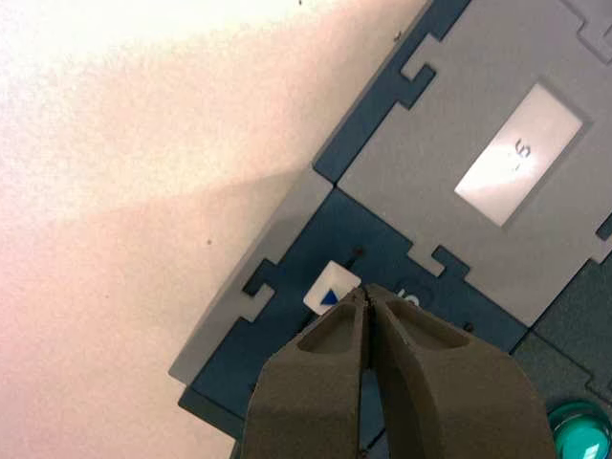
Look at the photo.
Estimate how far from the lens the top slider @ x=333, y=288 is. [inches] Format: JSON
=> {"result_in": 6.0}
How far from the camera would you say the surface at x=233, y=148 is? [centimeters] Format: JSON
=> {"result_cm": 23.7}
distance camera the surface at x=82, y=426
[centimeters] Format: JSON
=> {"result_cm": 27.3}
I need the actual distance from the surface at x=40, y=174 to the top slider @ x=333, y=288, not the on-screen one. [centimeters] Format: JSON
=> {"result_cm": 18.8}
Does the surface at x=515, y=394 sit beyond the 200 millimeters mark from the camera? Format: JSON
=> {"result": false}
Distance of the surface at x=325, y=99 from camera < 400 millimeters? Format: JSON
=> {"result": true}
